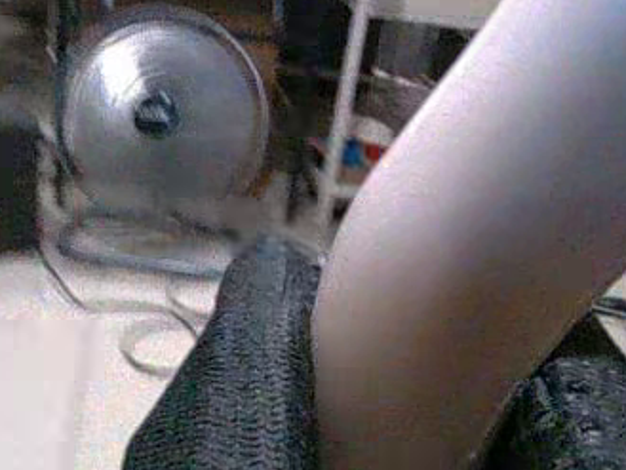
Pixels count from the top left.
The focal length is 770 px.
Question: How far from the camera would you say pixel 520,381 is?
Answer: around 2.6 inches

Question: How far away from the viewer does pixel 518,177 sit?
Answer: around 2.4 inches

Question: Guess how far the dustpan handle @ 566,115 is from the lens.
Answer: around 2.3 inches

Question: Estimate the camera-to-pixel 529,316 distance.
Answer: around 2.5 inches

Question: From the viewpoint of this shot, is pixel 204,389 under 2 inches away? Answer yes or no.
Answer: no

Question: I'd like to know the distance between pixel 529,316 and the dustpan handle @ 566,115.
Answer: around 0.6 inches

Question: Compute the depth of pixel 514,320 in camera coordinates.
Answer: around 2.5 inches

